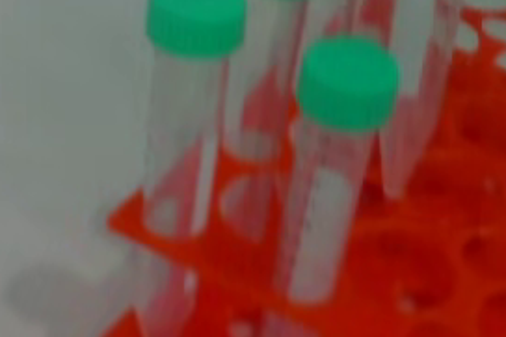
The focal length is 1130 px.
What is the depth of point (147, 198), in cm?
26.8
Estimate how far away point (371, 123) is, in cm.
23.1
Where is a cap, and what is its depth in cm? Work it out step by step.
Position in the image: (350, 75)
Edge pixels: (302, 75), (397, 92)
Size in pixels = √((397 − 302)² + (92 − 75)²) = 97 px
True size ≈ 1.9 cm
Depth = focal length × true size / size in pixels = 1130 × 1.9 / 97 = 22.1 cm
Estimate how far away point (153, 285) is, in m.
0.28
